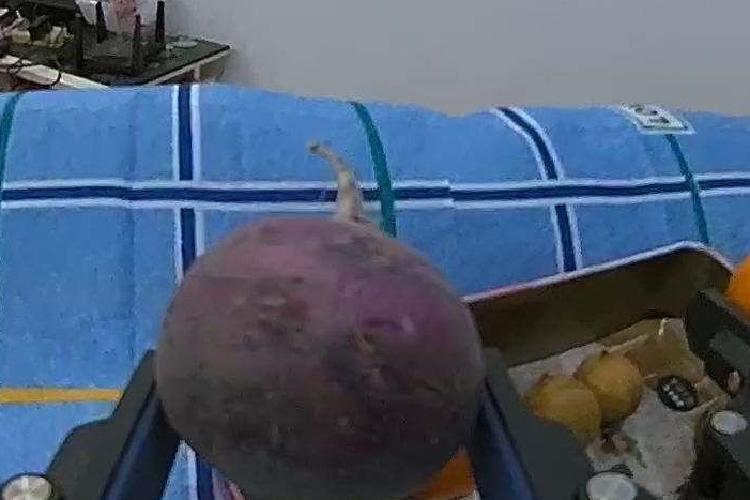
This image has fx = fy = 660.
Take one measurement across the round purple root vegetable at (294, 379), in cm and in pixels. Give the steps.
Real size ≈ 4.4 cm
Endpoints: (188, 443), (449, 286)
Apparent size = √((449 − 188)² + (443 − 286)²) = 305 px
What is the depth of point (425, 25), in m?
1.262
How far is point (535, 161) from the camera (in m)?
0.273
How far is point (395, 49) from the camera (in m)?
1.322
